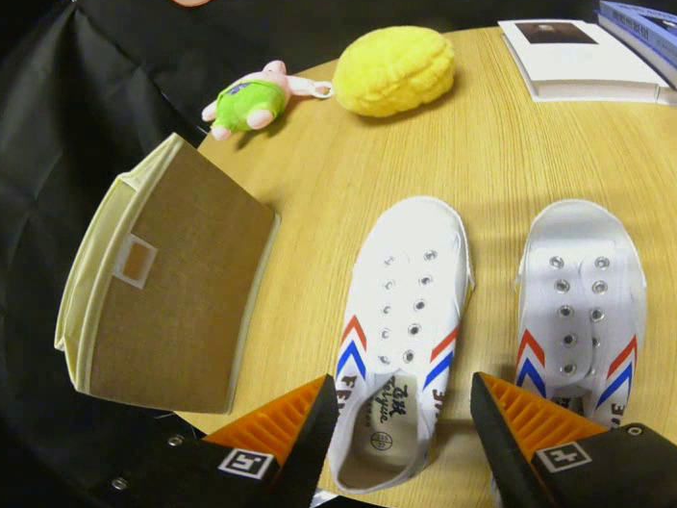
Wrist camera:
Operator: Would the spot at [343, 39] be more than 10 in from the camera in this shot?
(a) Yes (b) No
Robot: a
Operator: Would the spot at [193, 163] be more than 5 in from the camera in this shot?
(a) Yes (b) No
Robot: a
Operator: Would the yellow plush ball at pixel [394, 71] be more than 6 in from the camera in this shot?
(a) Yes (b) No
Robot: a
